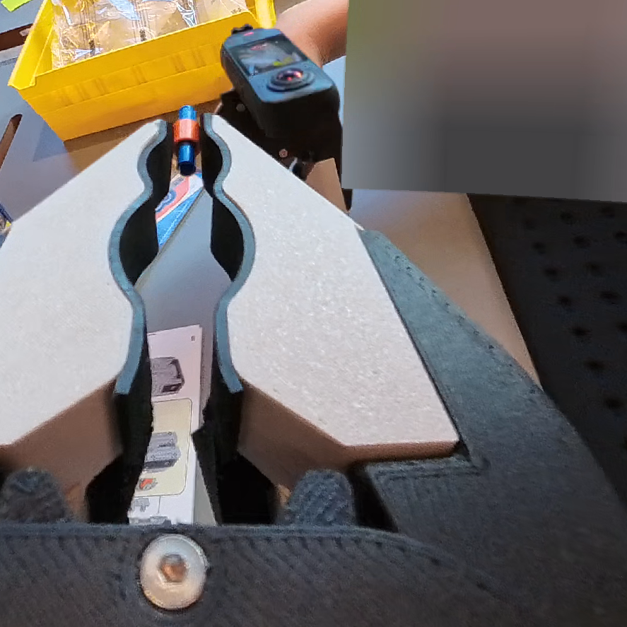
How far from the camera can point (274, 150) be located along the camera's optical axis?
33.3 cm

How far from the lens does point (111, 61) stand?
1.738ft

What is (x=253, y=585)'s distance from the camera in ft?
0.18

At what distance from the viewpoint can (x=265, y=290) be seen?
8.6cm

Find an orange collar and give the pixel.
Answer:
(185, 141)

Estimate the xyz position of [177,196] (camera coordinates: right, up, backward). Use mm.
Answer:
(-137, 117, -533)

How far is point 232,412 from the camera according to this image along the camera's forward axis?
7.6 centimetres

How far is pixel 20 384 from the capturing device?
0.225ft

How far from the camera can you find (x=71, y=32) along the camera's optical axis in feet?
1.89

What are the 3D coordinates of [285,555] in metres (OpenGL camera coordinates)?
(-0.004, -0.020, -0.058)

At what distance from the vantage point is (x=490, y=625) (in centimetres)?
5.9

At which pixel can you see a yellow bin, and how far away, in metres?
[143, 54], 0.529 metres
